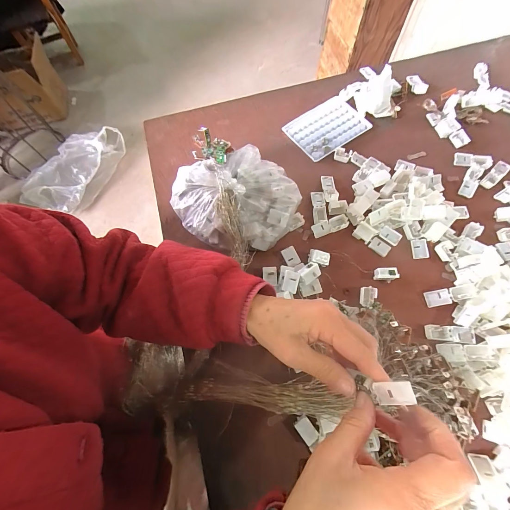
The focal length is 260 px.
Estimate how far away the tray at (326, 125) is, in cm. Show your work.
Edges: (297, 146), (355, 109)
Actual span: about 12.0 cm
Apparent span = sqrt((355 - 297)^2 + (146 - 109)^2) = 69 px
Depth = focal length * actual span / apparent span = 260 * 12.0 / 69 = 45.2 cm
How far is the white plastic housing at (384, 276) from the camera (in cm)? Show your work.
Edges: (373, 275), (399, 275)
Actual span: about 3.5 cm
Apparent span = 399 - 373 = 26 px
Depth = focal length * actual span / apparent span = 260 * 3.5 / 26 = 35.0 cm
